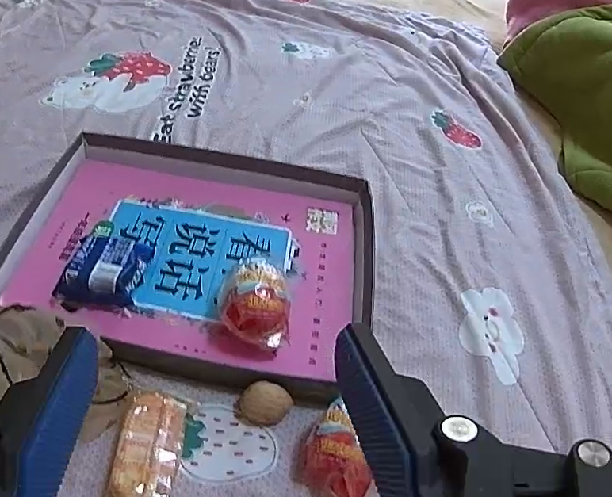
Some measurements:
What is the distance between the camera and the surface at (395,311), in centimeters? 41.2 cm
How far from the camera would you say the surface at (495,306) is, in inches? 16.9 in
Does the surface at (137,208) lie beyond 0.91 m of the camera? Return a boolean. false
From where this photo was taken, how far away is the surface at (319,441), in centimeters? 28.8 cm
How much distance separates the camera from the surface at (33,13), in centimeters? 66.2 cm
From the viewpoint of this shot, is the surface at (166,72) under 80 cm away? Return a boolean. true
